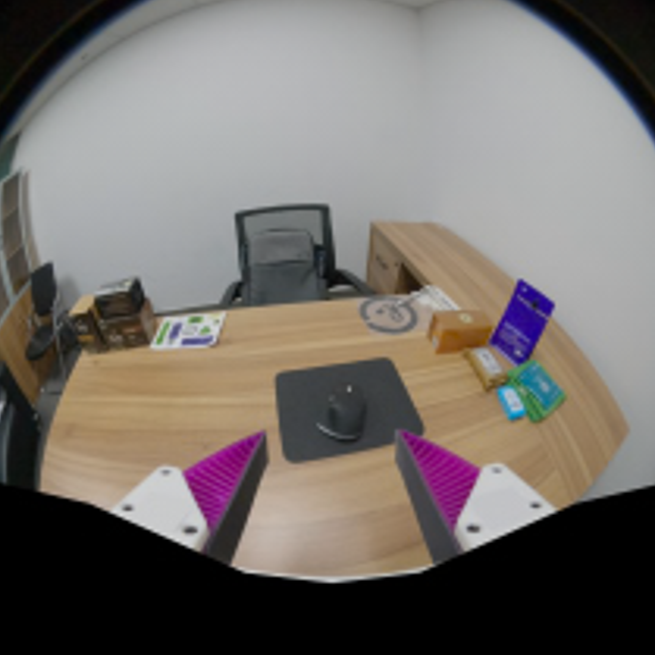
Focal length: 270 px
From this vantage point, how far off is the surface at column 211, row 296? ~1.86 m
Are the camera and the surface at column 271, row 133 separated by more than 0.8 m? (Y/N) Y
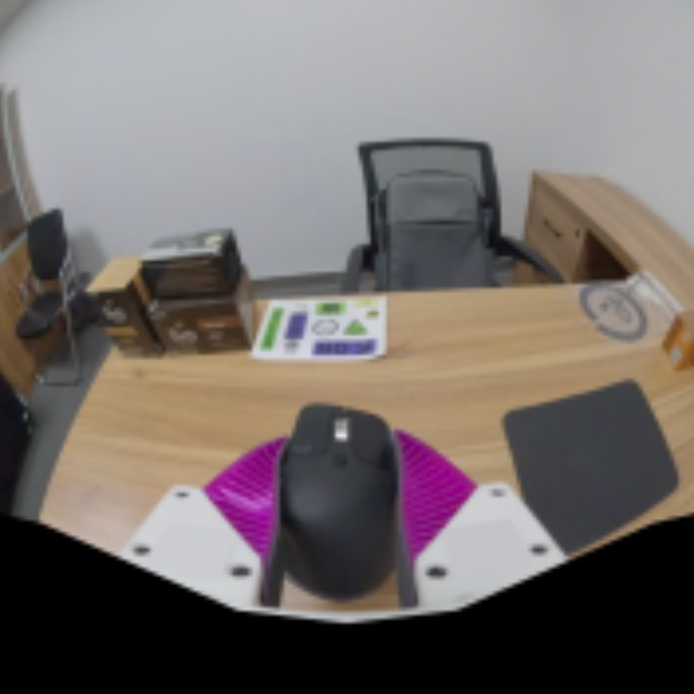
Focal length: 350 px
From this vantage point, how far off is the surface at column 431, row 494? ~0.11 m
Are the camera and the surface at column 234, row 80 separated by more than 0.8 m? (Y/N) Y
